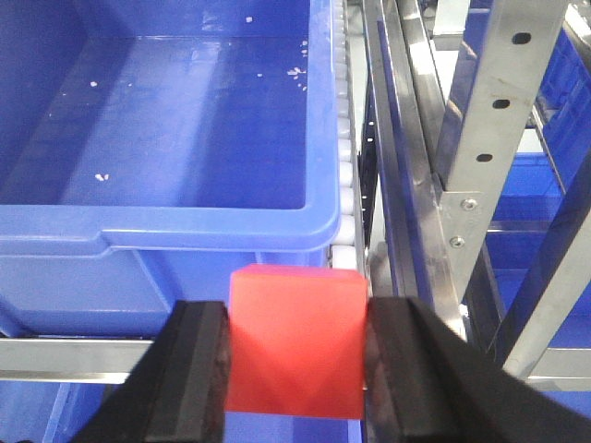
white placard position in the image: not in this picture
the big blue ribbed plastic bin at (185, 222) depth value: 23.5 cm
camera-nearest of the point at (240, 77) and the point at (327, 392): the point at (327, 392)
sensor-to-point at (208, 167) distance: 50.0 cm
brushed steel shelf posts (x, y): (480, 157)
small matte red cube pixel: (295, 342)
